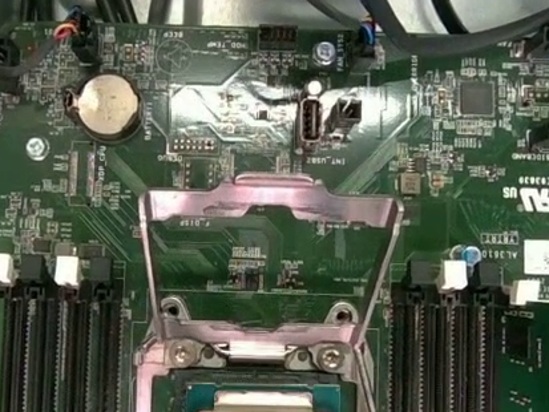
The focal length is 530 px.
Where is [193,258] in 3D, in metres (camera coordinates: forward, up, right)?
(0.170, -0.017, -0.026)

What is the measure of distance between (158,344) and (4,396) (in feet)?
0.17

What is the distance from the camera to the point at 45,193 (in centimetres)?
16.8

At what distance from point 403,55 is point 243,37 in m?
0.05

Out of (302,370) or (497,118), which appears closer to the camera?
(302,370)

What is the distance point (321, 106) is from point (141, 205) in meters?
0.07

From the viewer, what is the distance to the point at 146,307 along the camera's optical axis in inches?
6.53

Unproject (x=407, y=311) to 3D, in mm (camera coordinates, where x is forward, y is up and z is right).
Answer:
(170, -34, 42)

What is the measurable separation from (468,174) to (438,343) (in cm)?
5.7

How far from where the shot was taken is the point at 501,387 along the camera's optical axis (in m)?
0.17

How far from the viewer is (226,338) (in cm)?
16.2

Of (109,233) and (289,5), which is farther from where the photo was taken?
(289,5)

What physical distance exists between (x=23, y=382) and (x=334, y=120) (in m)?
0.13

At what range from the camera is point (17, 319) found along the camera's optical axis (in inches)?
6.25

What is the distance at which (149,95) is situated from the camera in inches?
6.92

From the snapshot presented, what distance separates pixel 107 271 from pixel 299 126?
73mm

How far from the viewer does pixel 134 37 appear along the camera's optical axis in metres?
0.18

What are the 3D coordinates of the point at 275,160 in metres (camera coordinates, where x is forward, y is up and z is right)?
(0.177, 0.015, 0.000)

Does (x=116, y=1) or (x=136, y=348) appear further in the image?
(x=116, y=1)

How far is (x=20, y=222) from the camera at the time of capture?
16.6 centimetres

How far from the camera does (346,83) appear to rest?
18.2 centimetres
